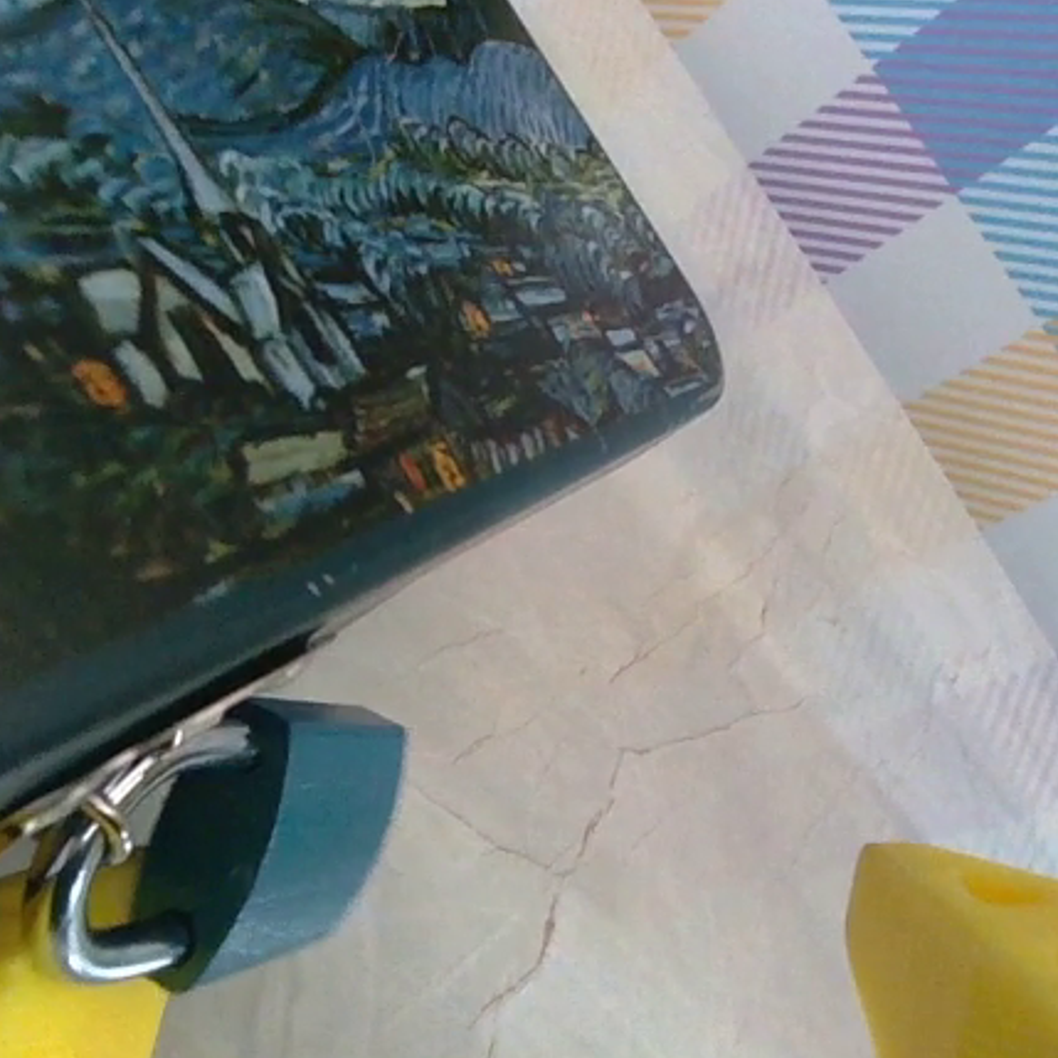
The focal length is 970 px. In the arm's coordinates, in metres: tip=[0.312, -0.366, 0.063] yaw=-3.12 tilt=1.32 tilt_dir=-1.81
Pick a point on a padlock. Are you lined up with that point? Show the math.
Padlock: at (265, 837)
Going straight down, the gripper lands at: (250, 1005)
Gap right in the image ≈ -0.025 m
Gap up in the image ≈ -0.001 m
Image right, in the arm's axes = (cos(yaw), sin(yaw)) = (cos(-3.12), sin(-3.12)) = (-1.000, -0.022)
Image up, in the arm's axes = (-sin(yaw), cos(yaw)) = (0.022, -1.000)
Move = gap right × image right + gap up × image up = -0.025 × (-1.000, -0.022) + (-0.001) × (0.022, -1.000) = (0.025, 0.002) m
Target = tip + move = (0.312, -0.366) + (0.025, 0.002) = (0.337, -0.364) m
Distance to move = √(0.025² + 0.002²) = 0.025 m
Lined up (within 0.02 m)? 0.025 ≥ 0.02, so no
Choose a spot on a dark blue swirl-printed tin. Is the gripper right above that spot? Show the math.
Dark blue swirl-printed tin: at (99, 260)
Going straight down, the gripper lands at: (250, 1005)
Gap right in the image ≈ -0.060 m
Gap up in the image ≈ 0.018 m
Image right, in the arm's axes = (cos(yaw), sin(yaw)) = (cos(-3.12), sin(-3.12)) = (-1.000, -0.022)
Image up, in the arm's axes = (-sin(yaw), cos(yaw)) = (0.022, -1.000)
Move = gap right × image right + gap up × image up = -0.060 × (-1.000, -0.022) + 0.018 × (0.022, -1.000) = (0.060, -0.017) m
Target = tip + move = (0.312, -0.366) + (0.060, -0.017) = (0.372, -0.383) m
Distance to move = √(0.060² + (-0.017)²) = 0.062 m
Lined up (within 0.02 m)? 0.062 ≥ 0.02, so no
